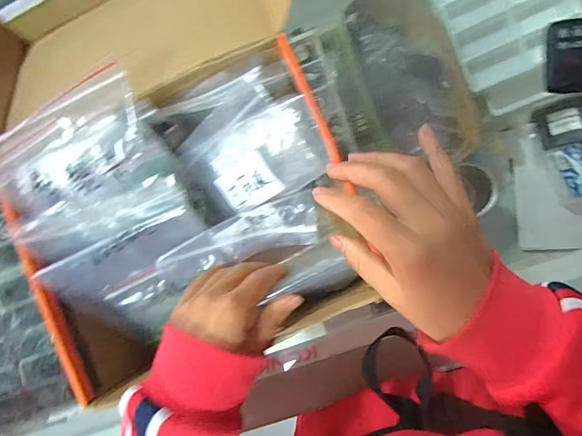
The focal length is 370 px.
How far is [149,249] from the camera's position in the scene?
1.052 feet

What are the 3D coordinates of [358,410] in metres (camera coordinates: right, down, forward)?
(0.062, 0.177, 0.335)

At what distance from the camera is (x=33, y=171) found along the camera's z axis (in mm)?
306

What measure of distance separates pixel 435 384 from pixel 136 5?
21.54 inches

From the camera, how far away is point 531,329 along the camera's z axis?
19.6cm

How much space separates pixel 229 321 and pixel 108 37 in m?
0.396

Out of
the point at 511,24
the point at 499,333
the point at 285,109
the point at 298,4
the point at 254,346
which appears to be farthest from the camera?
the point at 298,4

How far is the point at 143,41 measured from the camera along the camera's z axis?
0.499 meters

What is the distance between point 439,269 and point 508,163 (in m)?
0.514

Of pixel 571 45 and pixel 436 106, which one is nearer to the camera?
pixel 571 45

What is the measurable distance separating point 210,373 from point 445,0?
608 millimetres

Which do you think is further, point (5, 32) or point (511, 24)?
point (511, 24)

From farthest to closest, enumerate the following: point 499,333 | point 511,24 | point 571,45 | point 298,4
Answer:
point 298,4 → point 511,24 → point 571,45 → point 499,333

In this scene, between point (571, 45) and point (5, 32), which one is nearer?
point (571, 45)

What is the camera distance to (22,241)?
0.327 meters

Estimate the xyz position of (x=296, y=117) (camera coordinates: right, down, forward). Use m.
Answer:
(0.005, -0.080, 0.303)

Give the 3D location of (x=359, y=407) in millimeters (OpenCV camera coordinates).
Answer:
(64, 175, 336)

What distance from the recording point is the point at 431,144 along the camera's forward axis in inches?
9.20

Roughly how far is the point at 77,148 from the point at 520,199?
62.1 cm

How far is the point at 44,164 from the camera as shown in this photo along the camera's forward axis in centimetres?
30.1

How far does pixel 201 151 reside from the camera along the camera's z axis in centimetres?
32.6

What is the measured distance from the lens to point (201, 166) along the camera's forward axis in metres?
0.334

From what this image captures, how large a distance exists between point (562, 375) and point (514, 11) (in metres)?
0.548
